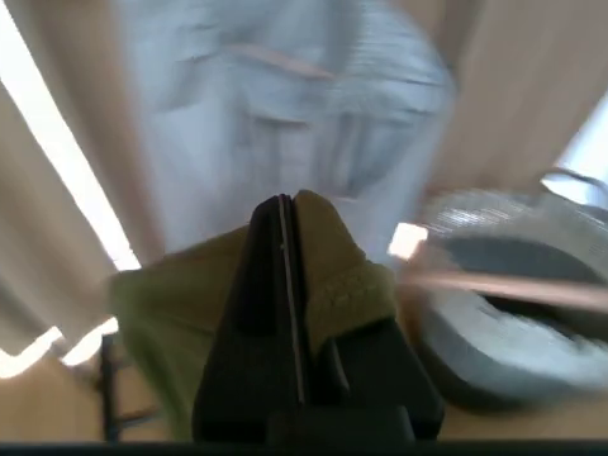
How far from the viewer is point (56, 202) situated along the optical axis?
789 millimetres

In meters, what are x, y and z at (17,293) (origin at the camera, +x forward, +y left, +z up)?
(0.873, 0.643, -0.146)

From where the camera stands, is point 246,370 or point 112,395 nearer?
point 246,370

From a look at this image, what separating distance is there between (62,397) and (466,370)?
41.63 inches

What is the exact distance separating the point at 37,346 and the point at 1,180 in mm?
659

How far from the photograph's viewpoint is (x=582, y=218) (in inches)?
38.67

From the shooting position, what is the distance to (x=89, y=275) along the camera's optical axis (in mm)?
1042

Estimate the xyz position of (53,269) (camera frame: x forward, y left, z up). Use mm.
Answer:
(940, 597, -98)

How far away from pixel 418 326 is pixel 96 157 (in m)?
0.842

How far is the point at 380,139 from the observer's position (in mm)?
482

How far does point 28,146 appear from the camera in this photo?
2.175ft

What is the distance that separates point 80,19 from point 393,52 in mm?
463

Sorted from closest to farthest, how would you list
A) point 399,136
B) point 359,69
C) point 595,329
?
point 359,69 → point 399,136 → point 595,329

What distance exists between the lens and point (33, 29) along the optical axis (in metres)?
0.505

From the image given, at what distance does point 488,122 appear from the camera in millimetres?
1067

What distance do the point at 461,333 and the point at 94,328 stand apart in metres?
0.992

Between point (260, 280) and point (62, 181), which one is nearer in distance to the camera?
point (260, 280)

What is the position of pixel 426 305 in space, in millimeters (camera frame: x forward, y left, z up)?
(1013, -280, -182)

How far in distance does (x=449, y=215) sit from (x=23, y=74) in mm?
887

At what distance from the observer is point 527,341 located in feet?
2.688

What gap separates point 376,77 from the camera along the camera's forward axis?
41.3 cm

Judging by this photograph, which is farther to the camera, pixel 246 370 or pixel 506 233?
pixel 506 233

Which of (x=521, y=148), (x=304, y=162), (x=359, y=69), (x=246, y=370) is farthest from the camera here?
(x=521, y=148)
